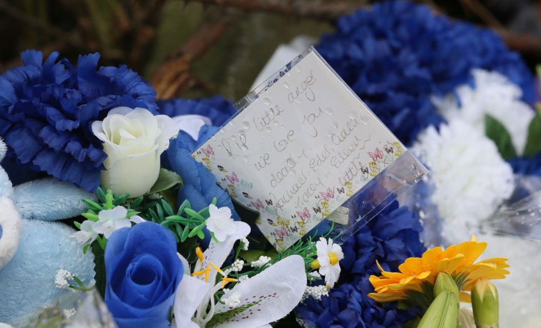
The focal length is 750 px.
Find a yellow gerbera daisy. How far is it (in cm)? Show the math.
Location: (437, 266)
Opposite edges: (373, 285), (506, 259)
Size in pixels = √((506 − 373)² + (285 − 259)²) = 136 px
Physical size ≈ 8.0 cm
Distance from the camera = focal length × physical size / size in pixels = 750 × 8.0 / 136 = 44.1 cm
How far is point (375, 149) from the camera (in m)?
0.45
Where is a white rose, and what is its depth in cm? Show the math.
Location: (132, 149)
Opposite edges: (124, 193), (140, 108)
Size in pixels = √((140 − 124)² + (193 − 108)²) = 86 px
Physical size ≈ 5.0 cm
Distance from the camera = focal length × physical size / size in pixels = 750 × 5.0 / 86 = 43.6 cm
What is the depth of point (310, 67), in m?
0.45
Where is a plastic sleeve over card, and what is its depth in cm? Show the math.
Location: (309, 154)
Opposite edges: (216, 133), (418, 179)
Size in pixels = √((418 − 216)² + (179 − 133)²) = 207 px
Physical size ≈ 12.8 cm
Distance from the camera = focal length × physical size / size in pixels = 750 × 12.8 / 207 = 46.4 cm
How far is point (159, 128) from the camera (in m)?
0.44
